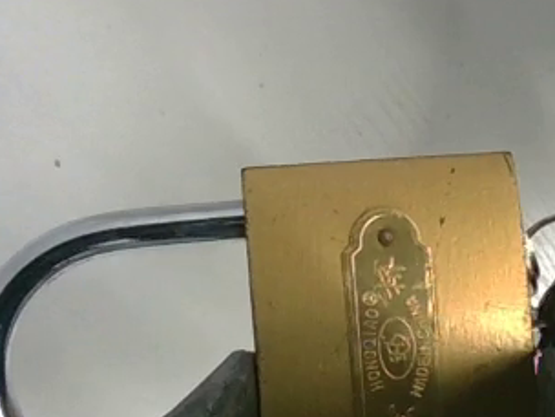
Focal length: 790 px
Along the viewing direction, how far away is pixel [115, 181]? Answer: Roughly 11.2 in.
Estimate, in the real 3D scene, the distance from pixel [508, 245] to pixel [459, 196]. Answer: Roughly 0.5 in.
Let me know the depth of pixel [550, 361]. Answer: Roughly 5.0 in.
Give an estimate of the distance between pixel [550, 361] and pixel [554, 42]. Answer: Roughly 7.6 in.
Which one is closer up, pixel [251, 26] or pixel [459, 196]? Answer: Pixel [459, 196].
